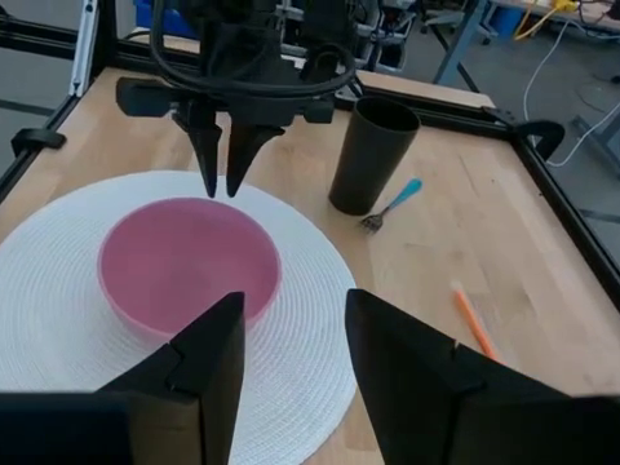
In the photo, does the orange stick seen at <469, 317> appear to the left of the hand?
no

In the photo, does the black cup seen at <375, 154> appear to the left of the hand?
no

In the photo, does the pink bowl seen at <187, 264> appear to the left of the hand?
yes

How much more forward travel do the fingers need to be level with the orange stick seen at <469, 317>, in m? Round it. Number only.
0.29

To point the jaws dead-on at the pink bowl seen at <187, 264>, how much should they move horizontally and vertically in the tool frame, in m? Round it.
left 0.07, then down 0.11

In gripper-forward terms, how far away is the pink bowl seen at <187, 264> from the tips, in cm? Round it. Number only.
27

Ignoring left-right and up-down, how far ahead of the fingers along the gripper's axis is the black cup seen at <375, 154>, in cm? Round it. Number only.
37

